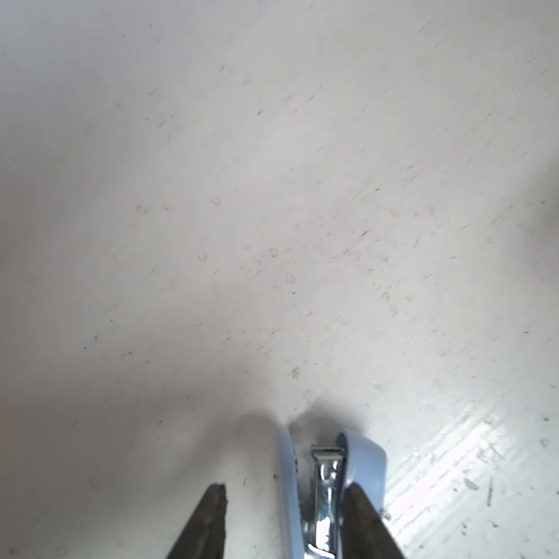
Which way and how far, horizontally and vertically, to line the fingers up with the stapler at 317,515 (cm)? No need to be exact. Spell it out. right by one centimetre / down by four centimetres
Estimate depth: the stapler at 317,515. Measure in cm. No need to be exact. Spell it out. thirteen centimetres
